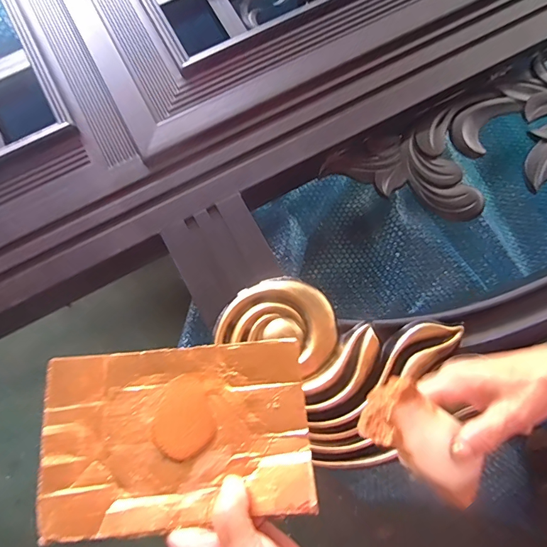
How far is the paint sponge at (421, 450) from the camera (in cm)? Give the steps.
Edge pixels: (368, 394), (480, 480)
Actual span ≈ 10.2 cm
Apparent span = sqrt((480 - 368)^2 + (480 - 394)^2) = 141 px
Focal length ≈ 390 px
Depth = focal length * actual span / apparent span = 390 * 10.2 / 141 = 28.2 cm
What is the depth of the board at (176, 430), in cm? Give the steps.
Edge pixels: (40, 451), (307, 430)
Actual span ≈ 17.9 cm
Apparent span = sqrt((307 - 40)^2 + (451 - 430)^2) = 268 px
Depth = focal length * actual span / apparent span = 390 * 17.9 / 268 = 26.0 cm
